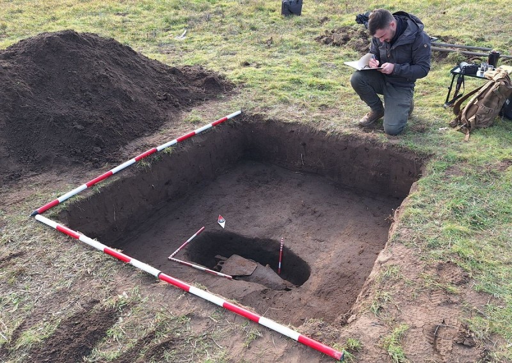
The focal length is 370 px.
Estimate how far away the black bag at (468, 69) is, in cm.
587.9
